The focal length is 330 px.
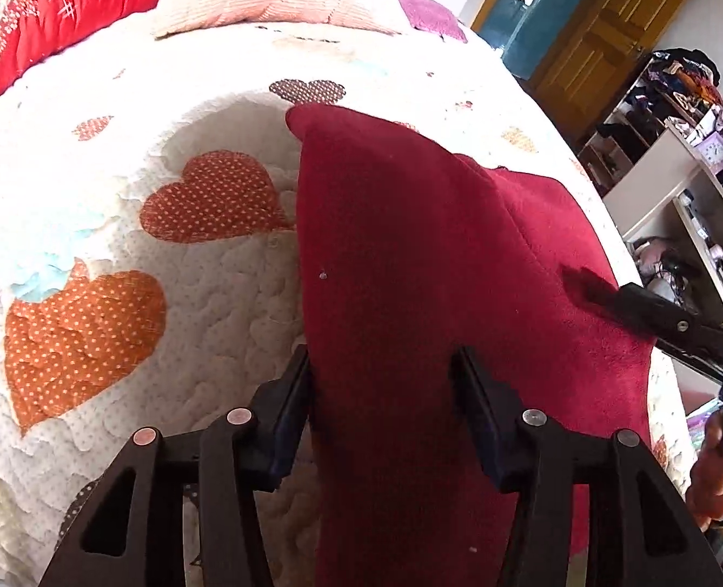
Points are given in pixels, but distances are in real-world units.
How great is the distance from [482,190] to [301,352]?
11.6 cm

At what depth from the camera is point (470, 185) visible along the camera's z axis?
0.15 metres

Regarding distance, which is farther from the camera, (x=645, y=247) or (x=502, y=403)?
(x=645, y=247)

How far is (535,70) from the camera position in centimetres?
234.5

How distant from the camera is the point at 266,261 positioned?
179mm

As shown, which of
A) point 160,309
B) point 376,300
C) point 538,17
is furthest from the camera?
point 538,17

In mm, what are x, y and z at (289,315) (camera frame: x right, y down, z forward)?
(-37, 11, 167)

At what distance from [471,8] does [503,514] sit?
2.82 metres

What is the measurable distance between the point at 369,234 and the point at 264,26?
1.393ft

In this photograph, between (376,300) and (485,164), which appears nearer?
(376,300)

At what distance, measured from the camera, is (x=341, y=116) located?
0.18 meters

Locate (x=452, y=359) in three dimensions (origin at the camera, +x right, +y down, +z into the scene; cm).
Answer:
(3.2, 2.4, 11.4)

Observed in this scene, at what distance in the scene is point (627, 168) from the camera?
146.2 cm

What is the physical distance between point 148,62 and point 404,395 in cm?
42.1

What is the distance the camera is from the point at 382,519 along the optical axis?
0.298 ft

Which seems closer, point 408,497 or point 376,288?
point 408,497

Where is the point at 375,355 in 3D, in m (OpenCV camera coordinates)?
(0.004, 0.021, 0.112)

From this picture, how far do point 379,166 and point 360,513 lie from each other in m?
0.14

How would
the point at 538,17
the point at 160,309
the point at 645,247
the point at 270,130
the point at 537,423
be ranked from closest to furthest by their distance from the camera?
the point at 537,423 → the point at 160,309 → the point at 270,130 → the point at 645,247 → the point at 538,17

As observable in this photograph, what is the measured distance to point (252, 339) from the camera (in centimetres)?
15.5

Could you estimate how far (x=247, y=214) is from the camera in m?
0.19

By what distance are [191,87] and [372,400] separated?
32.4cm

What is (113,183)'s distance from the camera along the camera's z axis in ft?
0.58
